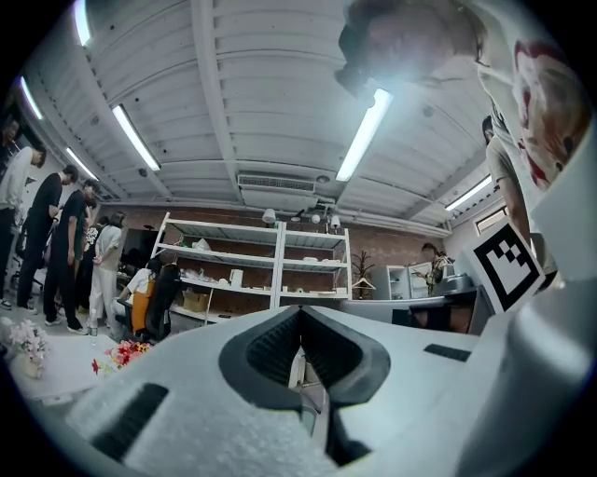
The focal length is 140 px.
(1) distance from camera to pixel x=212, y=257 in meters? Reply in plain English.
Solution: I'd estimate 2.10 m.
(2) Find the distance between pixel x=297, y=279 and the camera. I need it in meters. Reply in plain English.
Solution: 2.49 m or so.
(3) Looking at this photo, is pixel x=357, y=338 or pixel x=246, y=274 farther from where the picture was taken? Reply in plain English.
Solution: Probably pixel x=246, y=274.
(4) Which would the camera see as farther away: pixel x=206, y=132 or pixel x=386, y=174? Reply in plain English.
Solution: I'd go with pixel x=386, y=174.
